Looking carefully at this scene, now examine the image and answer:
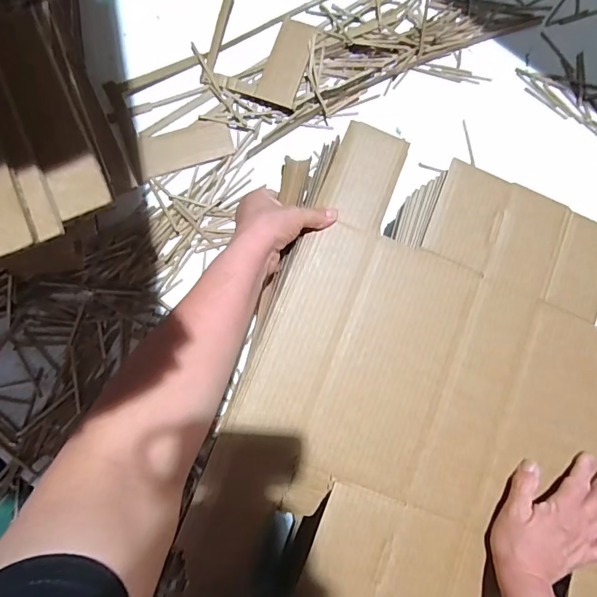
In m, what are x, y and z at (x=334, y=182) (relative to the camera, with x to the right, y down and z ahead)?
(0.040, -0.128, 0.455)

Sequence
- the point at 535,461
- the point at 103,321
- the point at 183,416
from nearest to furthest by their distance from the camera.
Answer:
the point at 183,416
the point at 535,461
the point at 103,321

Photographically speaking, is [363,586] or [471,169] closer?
[363,586]

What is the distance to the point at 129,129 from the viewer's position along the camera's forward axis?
0.531 m

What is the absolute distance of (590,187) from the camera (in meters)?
0.599

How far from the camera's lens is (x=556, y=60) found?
600 mm

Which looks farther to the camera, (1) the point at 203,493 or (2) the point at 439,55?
(2) the point at 439,55

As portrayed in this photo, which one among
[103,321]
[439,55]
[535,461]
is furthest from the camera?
[439,55]

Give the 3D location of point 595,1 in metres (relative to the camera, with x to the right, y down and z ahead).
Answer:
(0.441, -0.441, 0.616)

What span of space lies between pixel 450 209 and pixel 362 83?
23.7 cm

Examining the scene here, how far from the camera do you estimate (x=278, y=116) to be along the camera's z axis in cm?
54.9

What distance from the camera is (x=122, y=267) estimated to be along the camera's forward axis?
50.9 cm

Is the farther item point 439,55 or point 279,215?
point 439,55

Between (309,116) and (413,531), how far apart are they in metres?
0.506

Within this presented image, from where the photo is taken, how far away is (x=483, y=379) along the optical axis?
17.28 inches

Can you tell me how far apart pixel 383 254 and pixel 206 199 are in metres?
0.240

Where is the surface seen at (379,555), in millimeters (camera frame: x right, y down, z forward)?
(80, 253, 408)

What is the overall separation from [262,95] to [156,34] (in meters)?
0.163

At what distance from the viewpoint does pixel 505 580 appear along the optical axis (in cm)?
39.3

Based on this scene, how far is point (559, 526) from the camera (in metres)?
0.401

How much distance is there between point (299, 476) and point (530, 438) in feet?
0.818

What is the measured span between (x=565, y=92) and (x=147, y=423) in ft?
2.269

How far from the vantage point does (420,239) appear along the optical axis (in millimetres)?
455
